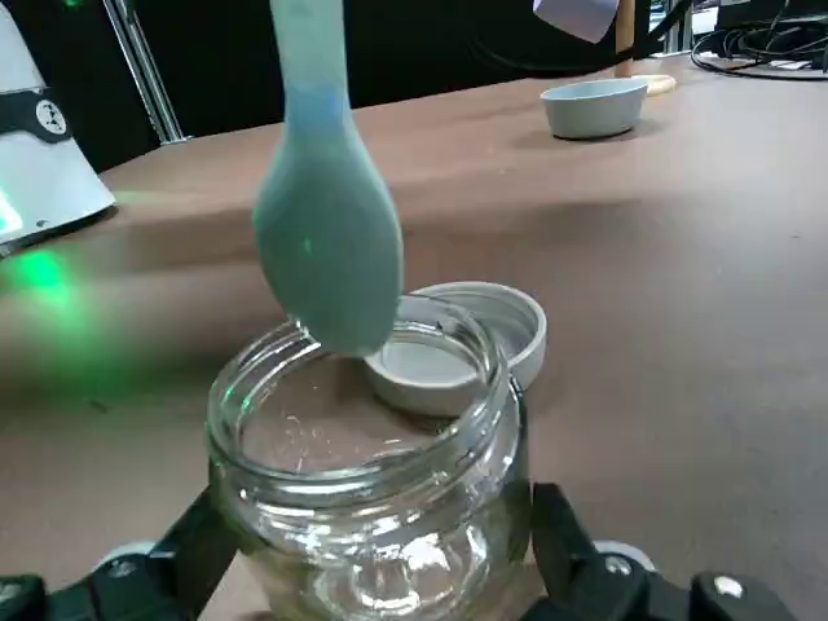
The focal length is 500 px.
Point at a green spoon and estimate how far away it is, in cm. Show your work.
Location: (326, 220)
Edges: (264, 178), (383, 178)
Apparent size = 383 - 264 = 119 px
Physical size: about 3.7 cm
Distance = focal length * physical size / apparent size = 500 * 3.7 / 119 = 15.5 cm
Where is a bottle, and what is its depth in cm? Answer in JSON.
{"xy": [366, 479], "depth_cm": 11.2}
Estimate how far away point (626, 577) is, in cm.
9.4
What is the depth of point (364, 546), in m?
0.112
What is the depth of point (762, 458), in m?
0.163
